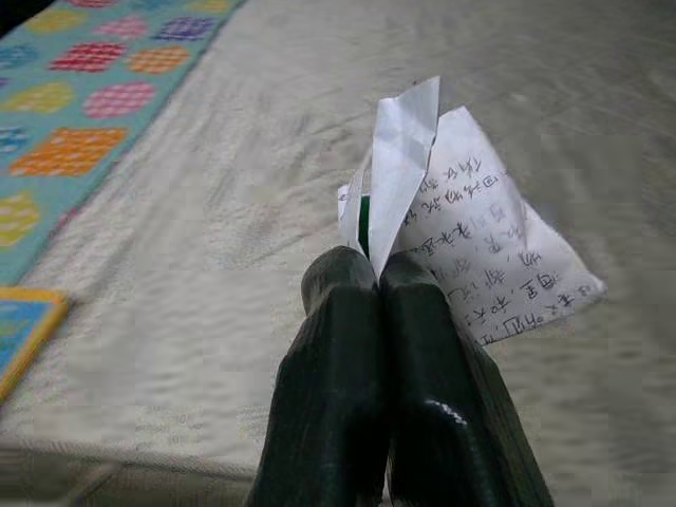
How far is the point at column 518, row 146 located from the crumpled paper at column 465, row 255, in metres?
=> Straight line: 0.640 metres.
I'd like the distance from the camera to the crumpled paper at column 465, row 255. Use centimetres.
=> It's roughly 10.8 centimetres from the lens.
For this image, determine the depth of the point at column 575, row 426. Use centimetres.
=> Maybe 36.8 centimetres.
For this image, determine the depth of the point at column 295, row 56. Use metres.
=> Close to 0.921 metres.
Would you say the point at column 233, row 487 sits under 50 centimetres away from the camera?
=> Yes
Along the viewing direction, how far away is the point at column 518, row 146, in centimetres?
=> I'd estimate 67.3 centimetres.
